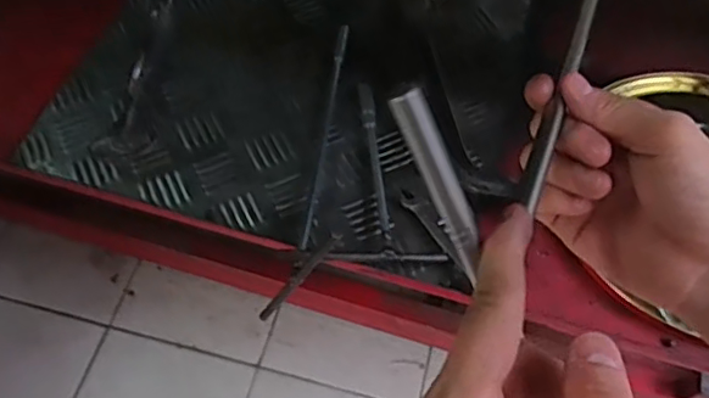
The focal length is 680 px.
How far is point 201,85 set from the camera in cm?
64.8

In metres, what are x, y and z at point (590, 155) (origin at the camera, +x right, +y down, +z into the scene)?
(0.108, -0.020, 0.313)

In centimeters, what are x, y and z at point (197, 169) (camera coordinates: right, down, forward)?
(-13.7, -2.6, 59.4)

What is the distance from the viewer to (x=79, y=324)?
87.3 centimetres

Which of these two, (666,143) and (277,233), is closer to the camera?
(666,143)

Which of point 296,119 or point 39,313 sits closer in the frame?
point 296,119

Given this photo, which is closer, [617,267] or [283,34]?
[617,267]

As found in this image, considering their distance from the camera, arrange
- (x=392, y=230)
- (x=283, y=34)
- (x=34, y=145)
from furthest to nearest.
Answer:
1. (x=283, y=34)
2. (x=34, y=145)
3. (x=392, y=230)

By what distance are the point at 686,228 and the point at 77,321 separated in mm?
777

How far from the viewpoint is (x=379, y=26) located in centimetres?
67.4

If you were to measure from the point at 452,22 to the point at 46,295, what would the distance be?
0.625m

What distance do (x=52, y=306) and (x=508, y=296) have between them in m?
0.810

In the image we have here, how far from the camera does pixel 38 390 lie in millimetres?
832

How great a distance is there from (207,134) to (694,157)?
427 mm

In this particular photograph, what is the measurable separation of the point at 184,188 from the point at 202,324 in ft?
1.063

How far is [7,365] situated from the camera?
853mm

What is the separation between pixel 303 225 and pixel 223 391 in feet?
1.184

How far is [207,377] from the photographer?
2.724 ft

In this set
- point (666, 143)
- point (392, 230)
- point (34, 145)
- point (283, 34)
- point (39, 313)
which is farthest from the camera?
point (39, 313)

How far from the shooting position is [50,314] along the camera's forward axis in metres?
0.884

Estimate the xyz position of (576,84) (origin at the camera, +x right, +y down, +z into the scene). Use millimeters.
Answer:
(106, -55, 326)

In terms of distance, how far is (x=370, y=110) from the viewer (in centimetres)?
62.0

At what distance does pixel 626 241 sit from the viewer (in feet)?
1.050
